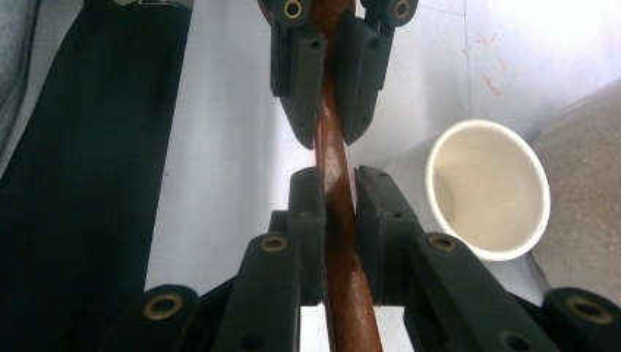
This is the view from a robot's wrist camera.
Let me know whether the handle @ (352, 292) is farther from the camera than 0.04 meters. Yes
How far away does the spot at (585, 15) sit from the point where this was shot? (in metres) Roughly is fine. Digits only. 0.27
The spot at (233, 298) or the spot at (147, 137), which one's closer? spot at (233, 298)
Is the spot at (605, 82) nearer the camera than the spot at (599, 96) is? No
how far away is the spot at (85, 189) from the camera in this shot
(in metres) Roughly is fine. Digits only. 0.18
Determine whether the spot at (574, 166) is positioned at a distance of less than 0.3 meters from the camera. Yes
